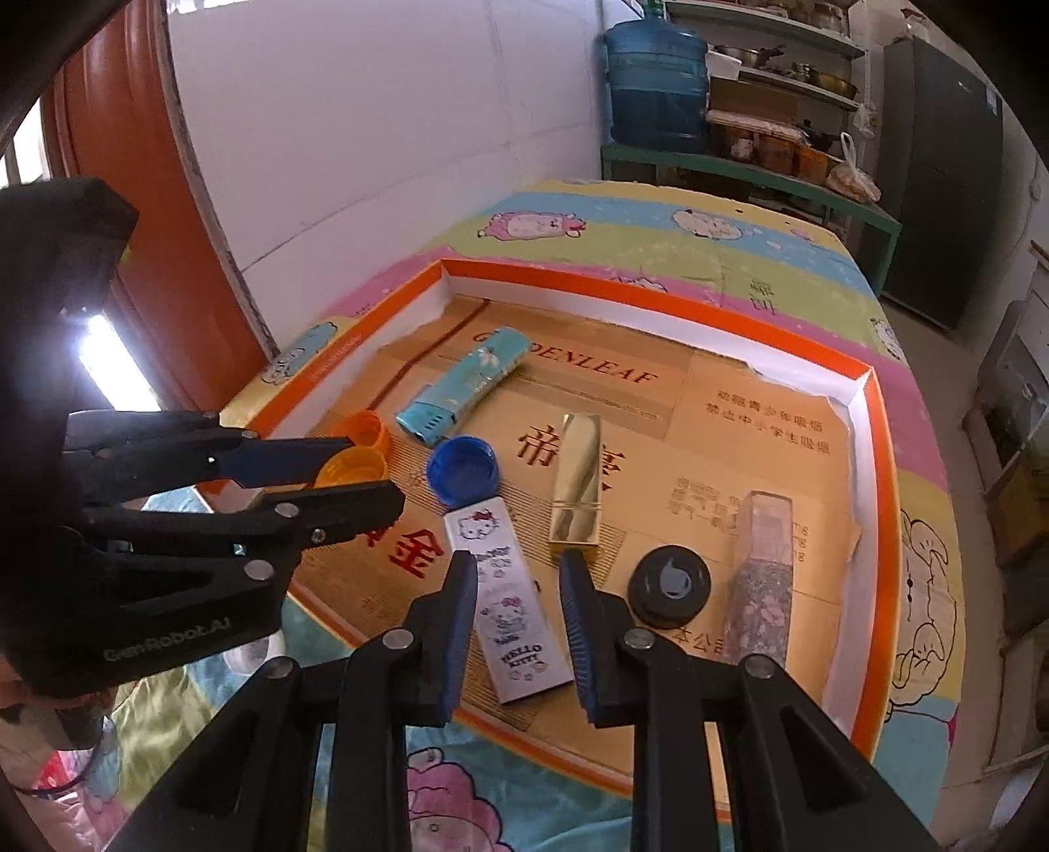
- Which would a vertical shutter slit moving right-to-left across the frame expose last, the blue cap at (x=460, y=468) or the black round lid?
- the blue cap
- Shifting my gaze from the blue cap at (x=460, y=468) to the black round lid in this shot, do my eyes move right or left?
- right
